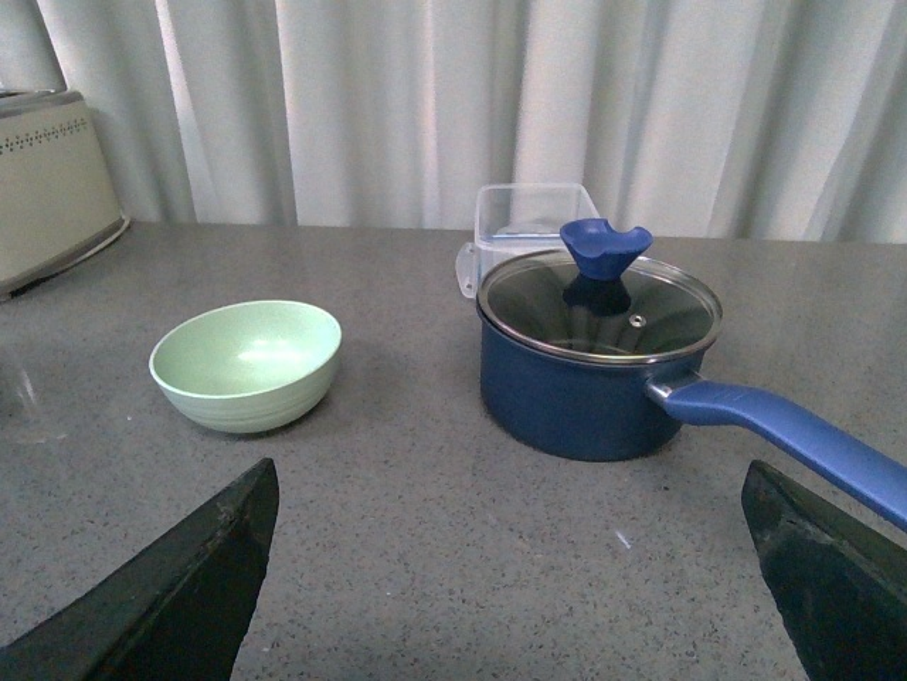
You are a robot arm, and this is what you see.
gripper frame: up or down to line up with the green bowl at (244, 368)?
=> down
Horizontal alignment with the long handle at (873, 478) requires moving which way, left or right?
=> right
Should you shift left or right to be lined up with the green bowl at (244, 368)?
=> left
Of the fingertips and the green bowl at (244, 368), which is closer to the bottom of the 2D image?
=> the fingertips
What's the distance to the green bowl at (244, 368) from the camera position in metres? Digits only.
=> 0.458
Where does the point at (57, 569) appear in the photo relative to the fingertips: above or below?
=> below
